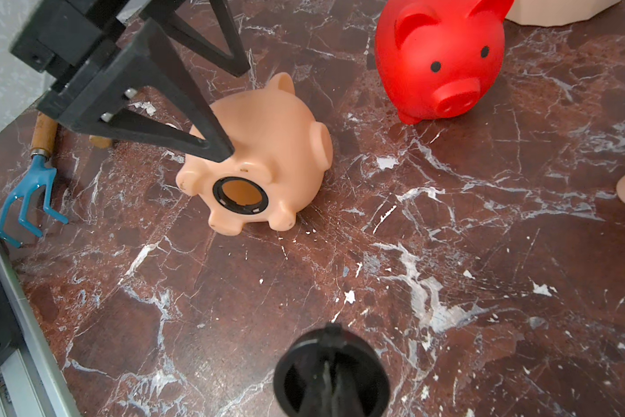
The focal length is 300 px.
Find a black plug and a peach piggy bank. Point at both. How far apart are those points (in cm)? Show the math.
Black plug: at (287, 381), depth ~ 9.4 cm
Peach piggy bank: at (275, 138), depth ~ 22.3 cm
Gap across the image ~ 10.0 cm
Depth gap = 22.3 - 9.4 = 12.9 cm
Total distance = sqrt(gap across the image**2 + depth gap**2) = sqrt(10.0**2 + 12.9**2) = 16.3 cm
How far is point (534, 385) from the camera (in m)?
0.20
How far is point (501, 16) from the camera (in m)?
0.22
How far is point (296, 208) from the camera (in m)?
0.25
